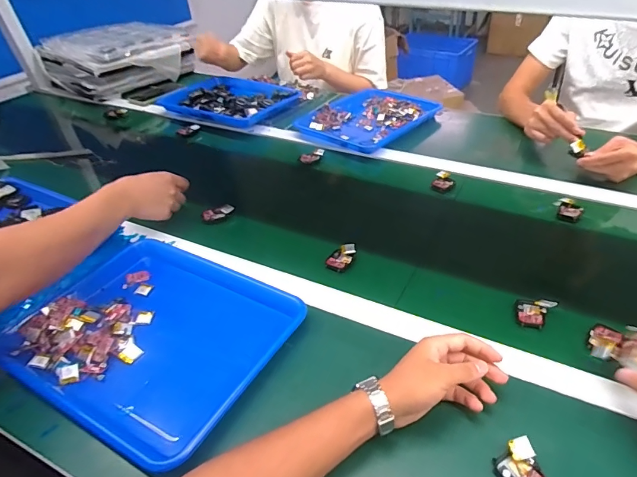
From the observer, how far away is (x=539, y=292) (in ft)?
3.78

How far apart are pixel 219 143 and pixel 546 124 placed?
30.18 inches

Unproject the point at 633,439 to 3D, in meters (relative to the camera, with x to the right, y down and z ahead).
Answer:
(0.318, 0.203, 0.368)

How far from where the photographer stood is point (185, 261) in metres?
0.64

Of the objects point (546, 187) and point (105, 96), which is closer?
point (546, 187)

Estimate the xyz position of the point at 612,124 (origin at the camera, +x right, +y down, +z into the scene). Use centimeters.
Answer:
(69.9, -27.1, 91.3)

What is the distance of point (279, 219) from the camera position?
1.25 meters

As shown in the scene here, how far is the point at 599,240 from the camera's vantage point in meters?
1.01

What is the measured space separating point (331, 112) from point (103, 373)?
2.452 ft

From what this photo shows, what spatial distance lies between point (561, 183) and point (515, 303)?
0.39 meters

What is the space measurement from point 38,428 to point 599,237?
1.20 m

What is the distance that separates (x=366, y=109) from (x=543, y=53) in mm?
437

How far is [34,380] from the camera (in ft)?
1.69

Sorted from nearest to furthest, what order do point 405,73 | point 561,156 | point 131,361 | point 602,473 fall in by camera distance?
1. point 602,473
2. point 131,361
3. point 561,156
4. point 405,73

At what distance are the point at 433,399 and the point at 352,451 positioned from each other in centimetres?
9.5

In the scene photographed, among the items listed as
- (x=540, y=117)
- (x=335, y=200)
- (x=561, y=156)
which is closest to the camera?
(x=540, y=117)

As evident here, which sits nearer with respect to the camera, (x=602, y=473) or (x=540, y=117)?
(x=602, y=473)

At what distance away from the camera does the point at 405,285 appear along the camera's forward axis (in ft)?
1.93

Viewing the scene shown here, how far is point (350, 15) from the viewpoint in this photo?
1161 millimetres

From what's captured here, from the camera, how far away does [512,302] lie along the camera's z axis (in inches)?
20.64

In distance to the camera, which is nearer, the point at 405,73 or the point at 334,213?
the point at 334,213

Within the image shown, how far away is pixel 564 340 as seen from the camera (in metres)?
0.47

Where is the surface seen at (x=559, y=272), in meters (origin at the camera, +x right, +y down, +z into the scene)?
(0.694, 0.097, 1.103)
